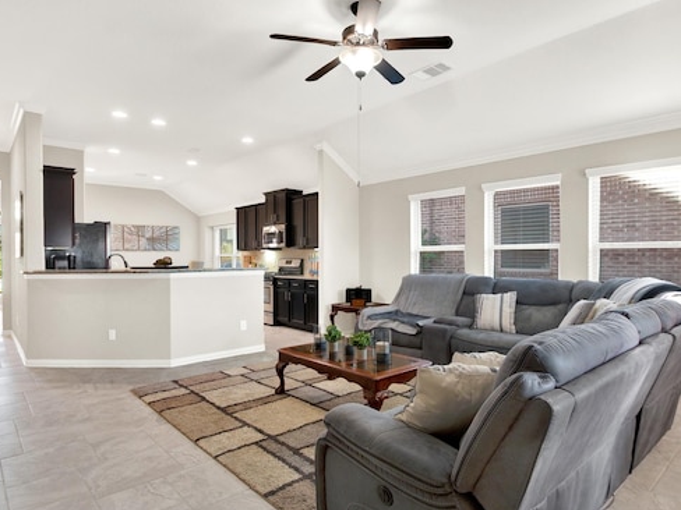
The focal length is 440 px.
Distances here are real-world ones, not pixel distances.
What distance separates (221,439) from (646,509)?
2.52 m

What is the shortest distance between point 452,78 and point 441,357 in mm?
2819

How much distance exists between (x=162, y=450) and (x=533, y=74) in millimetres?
4270

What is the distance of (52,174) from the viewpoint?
19.3 ft

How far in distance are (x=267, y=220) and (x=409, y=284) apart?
418 centimetres

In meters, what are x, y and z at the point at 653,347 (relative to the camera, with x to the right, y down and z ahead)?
(1.35, 0.40, 1.81)

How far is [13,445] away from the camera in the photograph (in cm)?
307

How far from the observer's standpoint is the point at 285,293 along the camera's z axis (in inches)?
317

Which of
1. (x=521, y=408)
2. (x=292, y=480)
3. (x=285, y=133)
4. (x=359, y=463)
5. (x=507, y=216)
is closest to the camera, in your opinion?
(x=521, y=408)

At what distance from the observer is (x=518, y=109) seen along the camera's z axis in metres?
4.48

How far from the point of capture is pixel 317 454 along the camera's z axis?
6.23ft

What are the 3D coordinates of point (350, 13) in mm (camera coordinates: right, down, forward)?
(82, -1713, 3185)

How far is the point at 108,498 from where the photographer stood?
2.37 meters

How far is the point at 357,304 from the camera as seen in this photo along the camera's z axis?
21.2 feet

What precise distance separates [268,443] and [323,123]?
13.9 feet

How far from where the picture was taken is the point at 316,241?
307 inches

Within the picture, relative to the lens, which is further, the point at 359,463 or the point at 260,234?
the point at 260,234

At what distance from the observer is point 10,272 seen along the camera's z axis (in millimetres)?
7027

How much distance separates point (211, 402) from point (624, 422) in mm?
3046

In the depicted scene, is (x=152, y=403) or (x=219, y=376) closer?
(x=152, y=403)

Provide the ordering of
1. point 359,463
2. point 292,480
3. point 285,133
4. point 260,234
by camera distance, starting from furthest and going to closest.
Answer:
point 260,234 → point 285,133 → point 292,480 → point 359,463

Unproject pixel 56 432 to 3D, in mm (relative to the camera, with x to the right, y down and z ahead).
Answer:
(-1999, 1261, 3260)

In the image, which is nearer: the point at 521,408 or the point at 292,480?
the point at 521,408
